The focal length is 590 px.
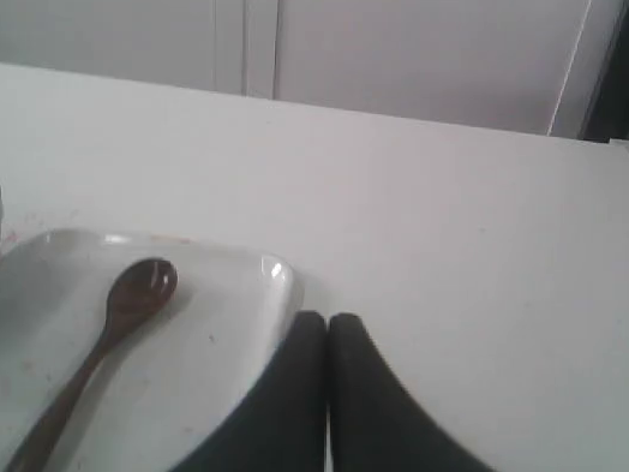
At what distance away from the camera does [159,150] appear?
592 millimetres

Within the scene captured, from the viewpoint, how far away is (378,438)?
75 mm

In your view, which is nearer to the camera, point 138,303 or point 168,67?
point 138,303

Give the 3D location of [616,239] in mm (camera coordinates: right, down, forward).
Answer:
(263, 3, 518)

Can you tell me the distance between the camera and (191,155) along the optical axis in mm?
590

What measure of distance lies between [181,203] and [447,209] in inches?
9.37

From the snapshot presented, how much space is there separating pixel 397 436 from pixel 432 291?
371 mm

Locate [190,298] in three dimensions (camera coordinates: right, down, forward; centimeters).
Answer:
(-8.4, 4.2, 40.8)

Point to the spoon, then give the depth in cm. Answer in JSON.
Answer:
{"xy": [102, 350], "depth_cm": 35.6}

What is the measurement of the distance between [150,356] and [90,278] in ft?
0.296

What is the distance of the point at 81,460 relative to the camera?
0.300 metres

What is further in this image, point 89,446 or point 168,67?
point 168,67

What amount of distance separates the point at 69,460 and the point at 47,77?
22.49 inches

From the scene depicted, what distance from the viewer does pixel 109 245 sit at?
0.451 meters

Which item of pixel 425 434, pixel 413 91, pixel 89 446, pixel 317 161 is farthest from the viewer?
pixel 413 91

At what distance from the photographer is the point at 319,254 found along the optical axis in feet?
1.528

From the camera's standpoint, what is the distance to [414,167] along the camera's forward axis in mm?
609

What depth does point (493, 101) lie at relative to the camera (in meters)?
0.855
